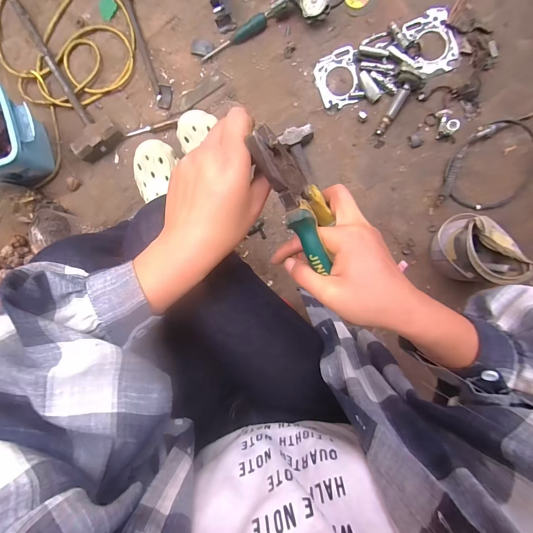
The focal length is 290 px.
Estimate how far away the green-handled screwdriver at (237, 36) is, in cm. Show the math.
Opposite edges: (203, 63), (267, 17)
Physical size across the view ~ 19.1 cm
Size in pixels = sqrt((267 - 203)**2 + (63 - 17)**2) = 79 px
Distance = focal length * physical size / size in pixels = 290 * 19.1 / 79 = 70.1 cm
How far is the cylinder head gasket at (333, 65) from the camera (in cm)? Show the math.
Opposite edges: (332, 52), (343, 107)
Physical size across the view ~ 13.7 cm
Size in pixels = sqrt((343 - 332)**2 + (107 - 52)**2) = 56 px
Distance = focal length * physical size / size in pixels = 290 * 13.7 / 56 = 70.9 cm
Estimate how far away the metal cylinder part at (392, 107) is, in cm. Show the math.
Opposite edges: (408, 85), (377, 136)
Physical size across the view ~ 14.1 cm
Size in pixels = sqrt((408 - 377)**2 + (136 - 85)**2) = 60 px
Distance = focal length * physical size / size in pixels = 290 * 14.1 / 60 = 68.2 cm
